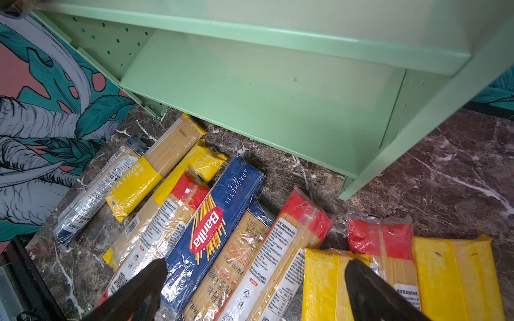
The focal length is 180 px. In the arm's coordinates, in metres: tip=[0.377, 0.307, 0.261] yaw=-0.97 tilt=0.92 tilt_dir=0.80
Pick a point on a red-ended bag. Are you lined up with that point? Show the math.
Red-ended bag: pixel (381, 244)
Where the gripper would land, going straight down: (286, 258)
Error right in the picture: about 0.136 m
Error up in the picture: about 0.017 m
Picture right, in the arm's axes = (cos(yaw), sin(yaw)) = (cos(-0.97), sin(-0.97)) = (0.565, -0.825)
Picture up, in the arm's axes = (-sin(yaw), cos(yaw)) = (0.825, 0.565)
Move = error right * picture right + error up * picture up = 0.136 * (0.565, -0.825) + 0.017 * (0.825, 0.565) = (0.091, -0.103) m
Target = tip + move = (0.377, 0.307) + (0.091, -0.103) = (0.468, 0.204) m
Distance to move = sqrt(0.091^2 + (-0.103)^2) = 0.137 m
Lined up (within 0.02 m)? 0.137 >= 0.02, so no
